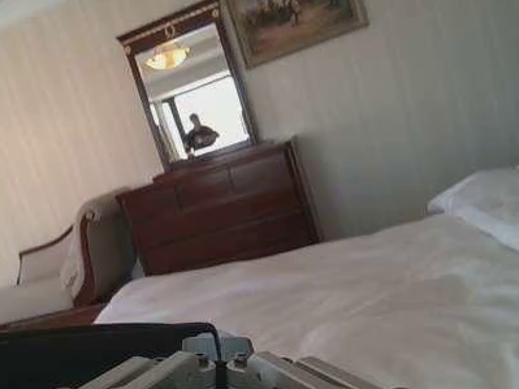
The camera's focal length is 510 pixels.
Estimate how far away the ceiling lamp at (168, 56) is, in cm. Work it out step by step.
Physical size ≈ 31.9 cm
Edges: (146, 64), (190, 49)
Size in the image = √((190 - 146)² + (64 - 49)²) = 46 px
Depth = focal length × physical size / size in the image = 510 × 31.9 / 46 = 353.7 cm
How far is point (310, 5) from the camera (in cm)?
315.9
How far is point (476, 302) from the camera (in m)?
0.856
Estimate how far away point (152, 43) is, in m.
3.412
